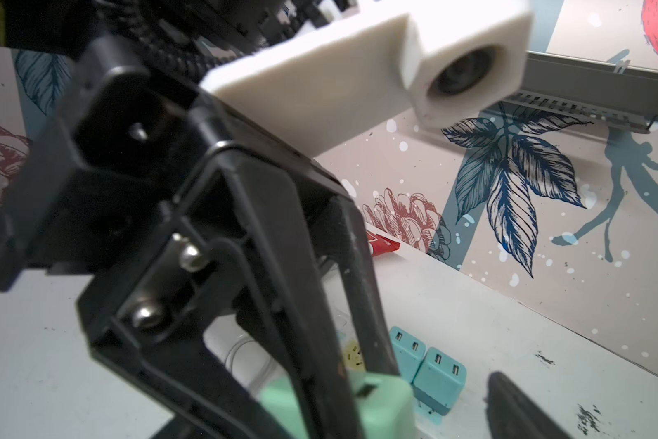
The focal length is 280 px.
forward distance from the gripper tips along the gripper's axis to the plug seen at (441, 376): 11 cm
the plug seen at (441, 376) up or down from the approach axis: down
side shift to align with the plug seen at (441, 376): 8 cm to the right
